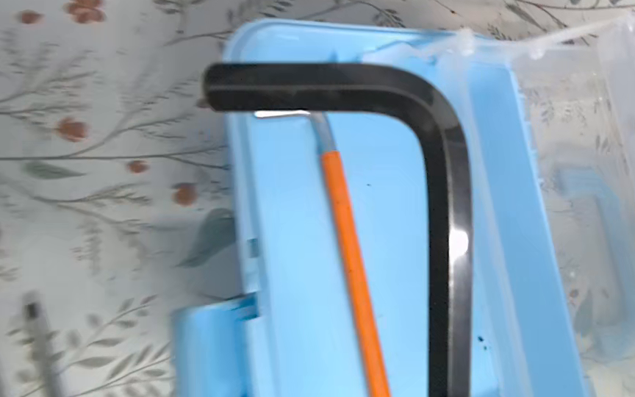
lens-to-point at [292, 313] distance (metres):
0.277
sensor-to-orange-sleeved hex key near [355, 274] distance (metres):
0.281
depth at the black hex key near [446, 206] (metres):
0.085
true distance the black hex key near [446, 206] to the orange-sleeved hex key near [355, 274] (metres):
0.200
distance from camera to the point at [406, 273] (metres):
0.297
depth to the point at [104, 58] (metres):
0.280
